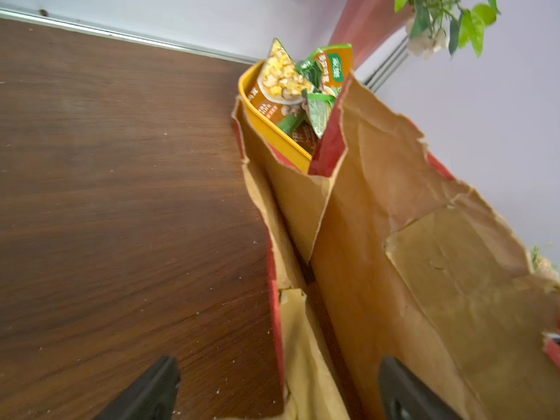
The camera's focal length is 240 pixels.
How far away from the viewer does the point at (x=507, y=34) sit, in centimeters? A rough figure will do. Approximately 52 cm
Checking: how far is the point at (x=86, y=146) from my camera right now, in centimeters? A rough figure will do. Approximately 27 cm
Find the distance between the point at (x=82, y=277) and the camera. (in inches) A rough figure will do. Approximately 8 in
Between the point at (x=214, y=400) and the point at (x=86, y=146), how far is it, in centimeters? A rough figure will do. Approximately 30 cm
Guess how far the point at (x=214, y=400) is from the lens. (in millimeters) Approximately 221 mm
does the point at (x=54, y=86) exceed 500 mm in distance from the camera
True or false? False
